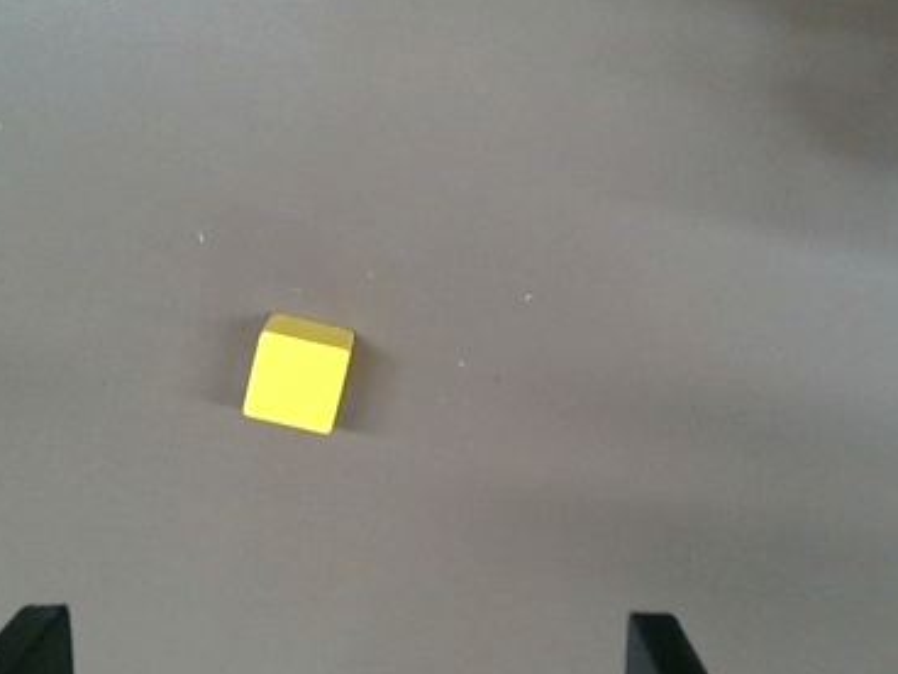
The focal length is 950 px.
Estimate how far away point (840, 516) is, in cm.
57.2
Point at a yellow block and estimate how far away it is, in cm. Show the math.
Pixel: (298, 374)
Endpoints: (251, 362), (346, 385)
Size in pixels = √((346 − 251)² + (385 − 362)²) = 98 px
True size ≈ 5.3 cm
Depth = focal length × true size / size in pixels = 950 × 5.3 / 98 = 51.4 cm
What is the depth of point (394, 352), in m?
0.557
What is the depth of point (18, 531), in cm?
58.1
